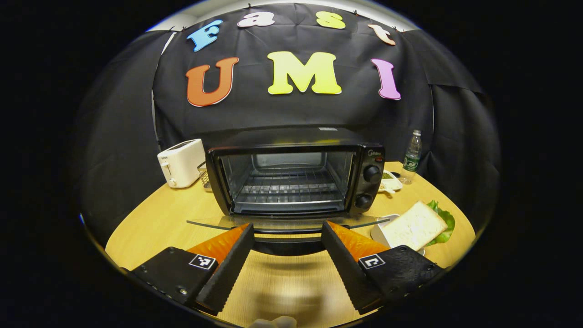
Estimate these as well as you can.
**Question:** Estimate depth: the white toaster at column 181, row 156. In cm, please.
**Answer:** About 38.9 cm

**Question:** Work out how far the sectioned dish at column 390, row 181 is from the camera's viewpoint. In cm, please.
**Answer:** About 39.6 cm

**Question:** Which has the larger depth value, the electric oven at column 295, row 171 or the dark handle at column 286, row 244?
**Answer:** The electric oven

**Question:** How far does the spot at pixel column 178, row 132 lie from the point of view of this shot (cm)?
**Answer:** About 57.9 cm

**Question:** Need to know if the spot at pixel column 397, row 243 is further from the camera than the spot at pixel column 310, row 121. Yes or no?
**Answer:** No

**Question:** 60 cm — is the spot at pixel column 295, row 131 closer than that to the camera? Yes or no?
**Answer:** Yes

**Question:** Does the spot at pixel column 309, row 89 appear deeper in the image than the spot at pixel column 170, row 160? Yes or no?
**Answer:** Yes

